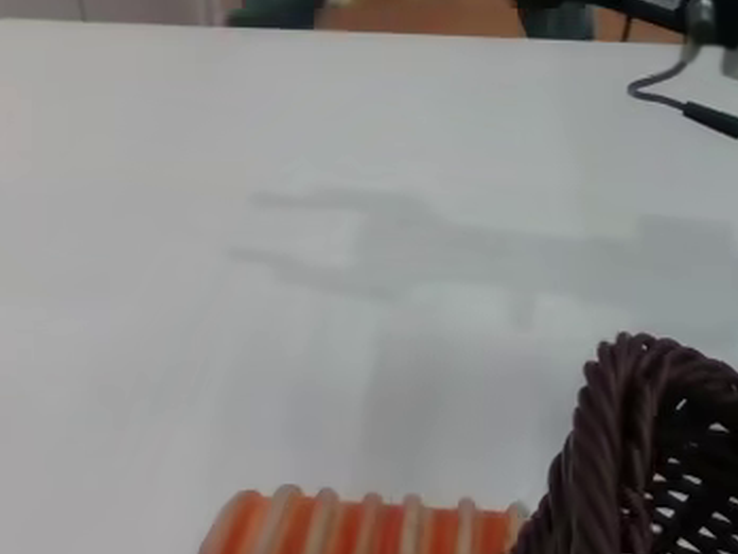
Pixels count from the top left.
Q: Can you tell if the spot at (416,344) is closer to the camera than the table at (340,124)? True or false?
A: true
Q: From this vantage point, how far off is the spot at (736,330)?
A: 27.3 inches
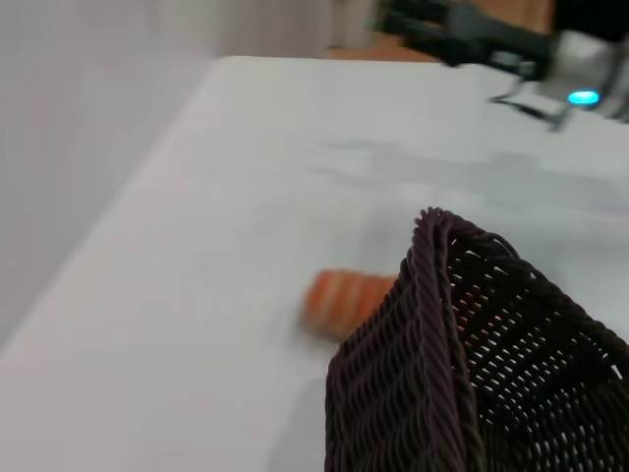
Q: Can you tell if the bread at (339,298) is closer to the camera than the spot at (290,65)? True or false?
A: true
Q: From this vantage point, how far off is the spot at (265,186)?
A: 30.2 inches
